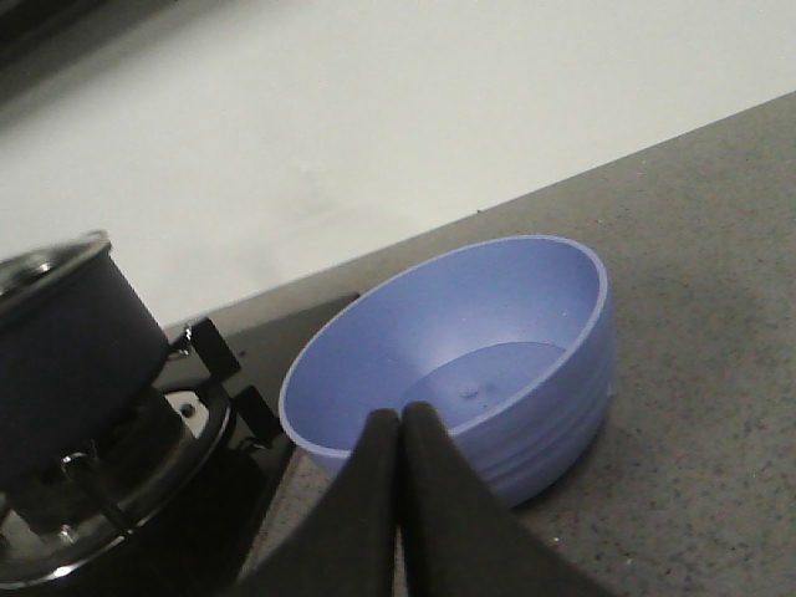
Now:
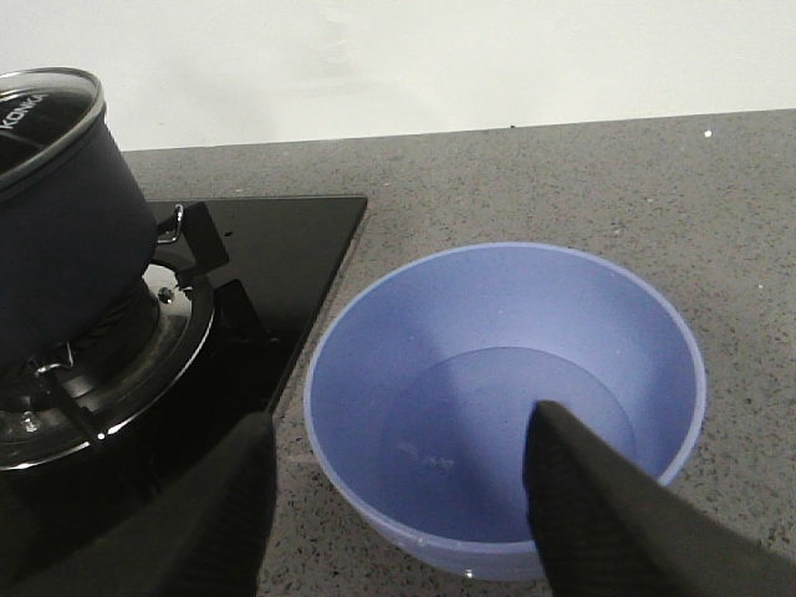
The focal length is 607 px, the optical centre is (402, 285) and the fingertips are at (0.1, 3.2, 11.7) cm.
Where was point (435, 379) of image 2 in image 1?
[420, 393]
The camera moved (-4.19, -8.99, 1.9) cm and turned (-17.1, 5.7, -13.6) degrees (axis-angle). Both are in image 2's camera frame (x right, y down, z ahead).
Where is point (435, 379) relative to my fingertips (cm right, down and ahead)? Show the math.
Match in image 1: (420, 393)
Lens distortion: small
Corrected for the turn = (420, 393) rotated by (17.1, -5.7, 13.6) degrees = (355, 206)
Disparity in y = 206 - 379 = -173 px
Pixels from centre = 206 - 285 = -79 px
Depth = (focal length · move down - pixels from centre · move ahead) / disparity = (607 · (-8.99) - (-79) · 1.9) / (-173) = (-5456.93 - (-150.1)) / (-173) = -5306.83 / (-173) = 30.7 cm
Right of the camera = (x - centre x) · depth / focal length = (435 - 402) · 30.7 / 607 = 1.7 cm
Down from the camera = (y - centre y) · depth / focal length = (379 - 285) · 30.7 / 607 = 4.8 cm
Offset = (right, down, depth) - fingertips = (1.7, 4.8, 30.7) - (0.1, 3.2, 11.7) = (1.6, 1.6, 19.0) cm
Between the fingers? no
